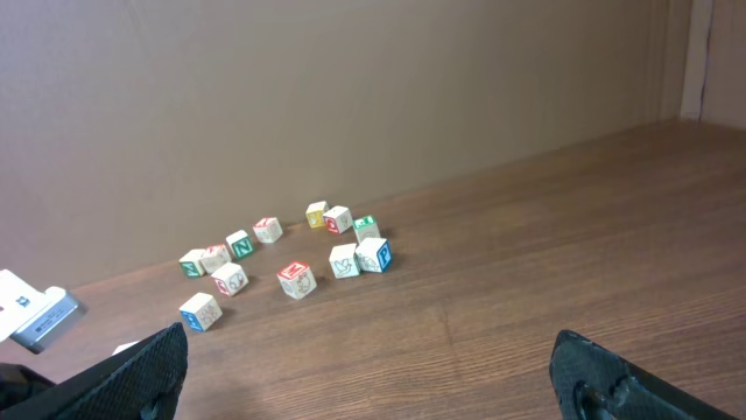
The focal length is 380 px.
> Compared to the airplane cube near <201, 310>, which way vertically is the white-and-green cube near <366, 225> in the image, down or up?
up
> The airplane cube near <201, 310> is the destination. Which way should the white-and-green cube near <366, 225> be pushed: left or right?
left
